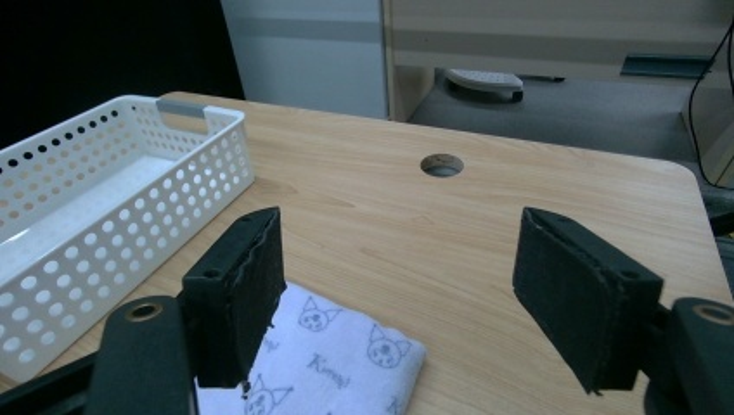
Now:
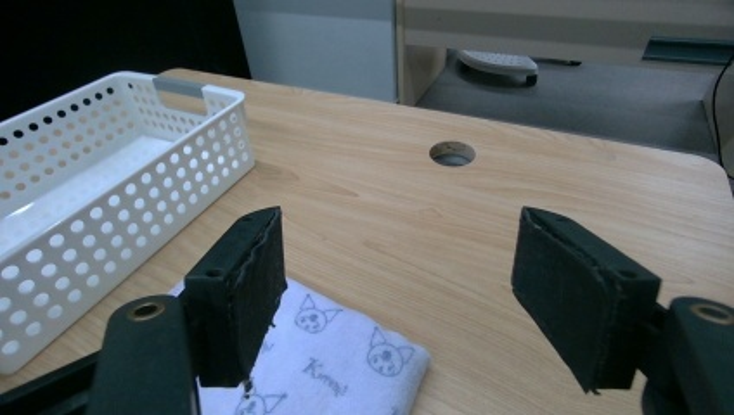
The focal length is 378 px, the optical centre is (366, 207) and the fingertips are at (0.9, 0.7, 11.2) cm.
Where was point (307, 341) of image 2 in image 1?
[311, 339]
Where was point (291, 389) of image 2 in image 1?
[297, 383]
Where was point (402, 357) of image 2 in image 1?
[400, 350]
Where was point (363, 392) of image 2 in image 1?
[364, 384]
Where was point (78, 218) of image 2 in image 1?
[91, 231]
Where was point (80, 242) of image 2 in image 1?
[92, 254]
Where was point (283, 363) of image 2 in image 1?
[288, 360]
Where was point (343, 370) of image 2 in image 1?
[345, 364]
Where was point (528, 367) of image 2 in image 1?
[518, 358]
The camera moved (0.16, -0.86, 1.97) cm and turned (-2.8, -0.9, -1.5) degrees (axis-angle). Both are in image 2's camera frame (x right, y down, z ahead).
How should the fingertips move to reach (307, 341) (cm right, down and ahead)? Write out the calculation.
In image 1: (311, 339)
Lens distortion: small
Corrected for the turn = (311, 339) rotated by (2.8, 0.9, 1.5) degrees = (315, 317)
Shift in y = 317 − 341 = -24 px
Pixels from centre = 317 − 207 = 110 px
Depth = (focal length × move down − pixels from centre × move ahead) / shift = (378 × (-0.86) − 110 × 1.97) / (-24) = (-325.08 − 216.7) / (-24) = -541.78 / (-24) = 22.6 cm
Right of the camera = (x − centre x) × depth / focal length = (307 − 366) × 22.6 / 378 = -3.5 cm
Down from the camera = (y − centre y) × depth / focal length = (341 − 207) × 22.6 / 378 = 8.0 cm
From the fingertips = (right, down, depth) − fingertips = (-3.5, 8.0, 22.6) − (0.9, 0.7, 11.2) = (-4.4, 7.3, 11.4) cm
Between the fingers? no
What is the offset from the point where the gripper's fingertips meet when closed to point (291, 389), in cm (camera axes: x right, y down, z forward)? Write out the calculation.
In image 1: (297, 383)
Lens distortion: small
Corrected for the turn = (297, 383) rotated by (2.8, 0.9, 1.5) degrees = (300, 359)
Shift in y = 359 − 389 = -30 px
Pixels from centre = 359 − 207 = 152 px
Depth = (focal length × move down − pixels from centre × move ahead) / shift = (378 × (-0.86) − 152 × 1.97) / (-30) = (-325.08 − 299.44) / (-30) = -624.52 / (-30) = 20.8 cm
Right of the camera ≈ -4.1 cm
Down from the camera ≈ 10.2 cm
From the fingertips = (right, down, depth) − fingertips = (-4.1, 10.2, 20.8) − (0.9, 0.7, 11.2) = (-5.0, 9.5, 9.6) cm
Between the fingers? no
